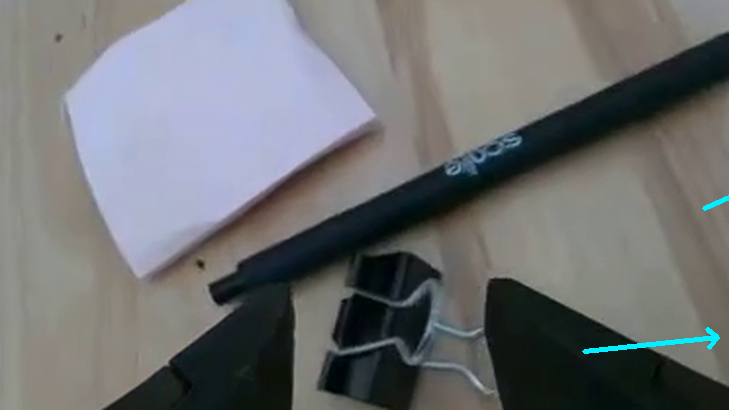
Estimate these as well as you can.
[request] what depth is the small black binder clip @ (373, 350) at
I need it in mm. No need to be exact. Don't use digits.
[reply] one hundred thirty-five millimetres
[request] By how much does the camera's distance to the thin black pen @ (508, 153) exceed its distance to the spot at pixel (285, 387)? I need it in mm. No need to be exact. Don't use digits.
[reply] fifty-four millimetres
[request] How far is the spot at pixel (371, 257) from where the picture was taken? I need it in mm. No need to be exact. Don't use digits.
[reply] one hundred forty-six millimetres
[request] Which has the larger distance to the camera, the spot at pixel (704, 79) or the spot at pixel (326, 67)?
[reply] the spot at pixel (326, 67)
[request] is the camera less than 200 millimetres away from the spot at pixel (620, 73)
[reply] yes
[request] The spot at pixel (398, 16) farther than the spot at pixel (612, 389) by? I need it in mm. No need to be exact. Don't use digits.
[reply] one hundred seven millimetres
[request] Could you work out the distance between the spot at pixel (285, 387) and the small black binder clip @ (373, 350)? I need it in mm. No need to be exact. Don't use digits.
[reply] forty-four millimetres
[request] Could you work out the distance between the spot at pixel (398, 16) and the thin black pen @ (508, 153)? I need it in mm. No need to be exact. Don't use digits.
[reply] fifty-six millimetres
